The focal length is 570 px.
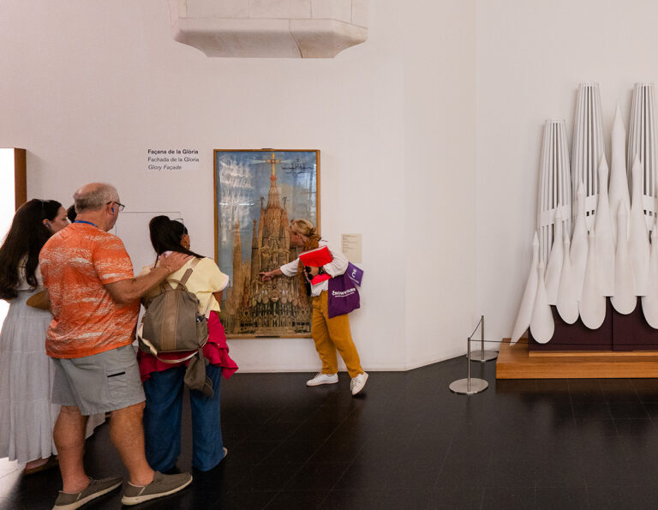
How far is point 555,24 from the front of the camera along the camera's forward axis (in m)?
6.57

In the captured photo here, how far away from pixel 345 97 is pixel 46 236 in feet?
11.3

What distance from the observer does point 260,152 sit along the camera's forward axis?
233 inches

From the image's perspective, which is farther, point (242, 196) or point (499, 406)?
point (242, 196)

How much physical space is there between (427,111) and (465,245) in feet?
5.46

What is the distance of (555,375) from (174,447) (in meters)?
3.84

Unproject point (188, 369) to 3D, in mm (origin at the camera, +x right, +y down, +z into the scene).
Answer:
(-830, 675, 3359)

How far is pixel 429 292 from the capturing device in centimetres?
631

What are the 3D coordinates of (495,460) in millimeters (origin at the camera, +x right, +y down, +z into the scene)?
(1099, 1356, 3738)

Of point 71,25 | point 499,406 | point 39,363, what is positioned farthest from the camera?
point 71,25

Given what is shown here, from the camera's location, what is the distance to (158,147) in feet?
19.5

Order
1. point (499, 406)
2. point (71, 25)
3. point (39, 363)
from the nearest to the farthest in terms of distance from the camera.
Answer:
point (39, 363)
point (499, 406)
point (71, 25)

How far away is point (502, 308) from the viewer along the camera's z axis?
270 inches

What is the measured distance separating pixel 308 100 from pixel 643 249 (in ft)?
12.3

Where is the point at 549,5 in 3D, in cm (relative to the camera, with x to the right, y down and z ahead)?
(256, -289, 658)

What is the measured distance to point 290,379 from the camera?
582cm

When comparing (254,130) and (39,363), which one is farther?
(254,130)

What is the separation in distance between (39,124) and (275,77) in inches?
98.0

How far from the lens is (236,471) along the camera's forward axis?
3.67 metres

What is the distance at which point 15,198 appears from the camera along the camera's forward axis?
5.79 m

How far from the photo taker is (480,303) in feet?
22.7

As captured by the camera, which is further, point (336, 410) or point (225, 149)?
point (225, 149)

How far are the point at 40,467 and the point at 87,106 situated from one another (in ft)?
12.1
